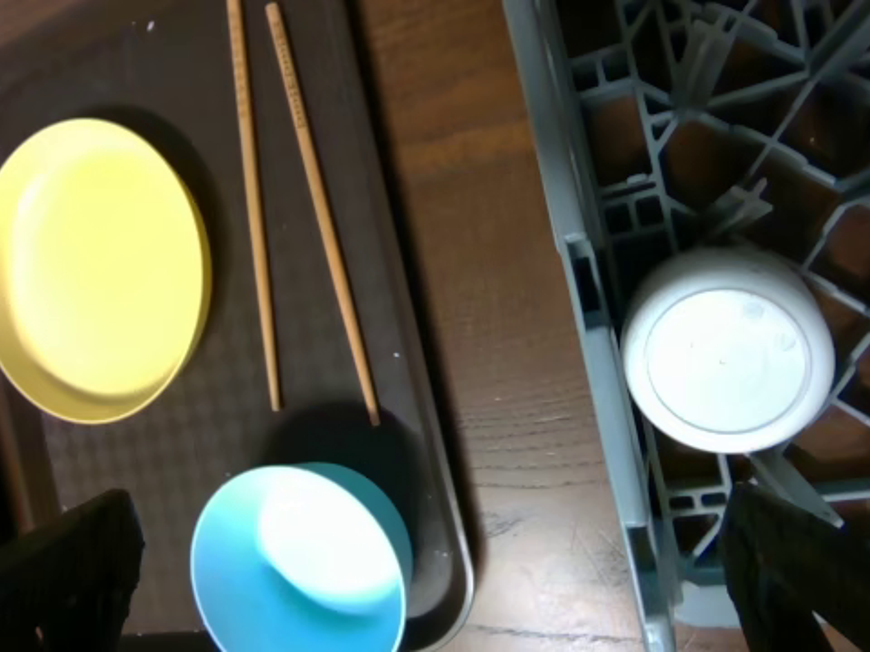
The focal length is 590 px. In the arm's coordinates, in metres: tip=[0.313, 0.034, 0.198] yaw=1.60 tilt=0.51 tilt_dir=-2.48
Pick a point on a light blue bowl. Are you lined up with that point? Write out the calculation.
Light blue bowl: at (301, 549)
Spot straight below the gripper: (552, 385)
Error right in the image ~ -0.141 m
Error up in the image ~ -0.101 m
Image right, in the arm's axes = (cos(yaw), sin(yaw)) = (cos(1.60), sin(1.60)) = (-0.029, 1.000)
Image up, in the arm's axes = (-sin(yaw), cos(yaw)) = (-1.000, -0.029)
Move = error right * image right + error up * image up = -0.141 * (-0.029, 1.000) + (-0.101) * (-1.000, -0.029) = (0.105, -0.138) m
Target = tip + move = (0.313, 0.034) + (0.105, -0.138) = (0.418, -0.104) m
Distance to move = sqrt(0.105**2 + (-0.138)**2) = 0.173 m
Lined up (within 0.02 m)? 0.173 >= 0.02, so no
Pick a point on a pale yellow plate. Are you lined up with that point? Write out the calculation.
Pale yellow plate: at (91, 256)
Spot straight below the gripper: (552, 385)
Error right in the image ~ -0.286 m
Error up in the image ~ 0.070 m
Image right, in the arm's axes = (cos(yaw), sin(yaw)) = (cos(1.60), sin(1.60)) = (-0.029, 1.000)
Image up, in the arm's axes = (-sin(yaw), cos(yaw)) = (-1.000, -0.029)
Move = error right * image right + error up * image up = -0.286 * (-0.029, 1.000) + 0.070 * (-1.000, -0.029) = (-0.062, -0.288) m
Target = tip + move = (0.313, 0.034) + (-0.062, -0.288) = (0.251, -0.254) m
Distance to move = sqrt((-0.062)**2 + (-0.288)**2) = 0.295 m
Lined up (within 0.02 m)? 0.295 >= 0.02, so no
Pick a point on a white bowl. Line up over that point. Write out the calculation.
White bowl: at (727, 350)
Spot straight below the gripper: (552, 385)
Error right in the image ~ 0.061 m
Error up in the image ~ 0.025 m
Image right, in the arm's axes = (cos(yaw), sin(yaw)) = (cos(1.60), sin(1.60)) = (-0.029, 1.000)
Image up, in the arm's axes = (-sin(yaw), cos(yaw)) = (-1.000, -0.029)
Move = error right * image right + error up * image up = 0.061 * (-0.029, 1.000) + 0.025 * (-1.000, -0.029) = (-0.027, 0.060) m
Target = tip + move = (0.313, 0.034) + (-0.027, 0.060) = (0.286, 0.094) m
Distance to move = sqrt((-0.027)**2 + 0.060**2) = 0.066 m
Lined up already (within 0.02 m)? 0.066 >= 0.02, so no
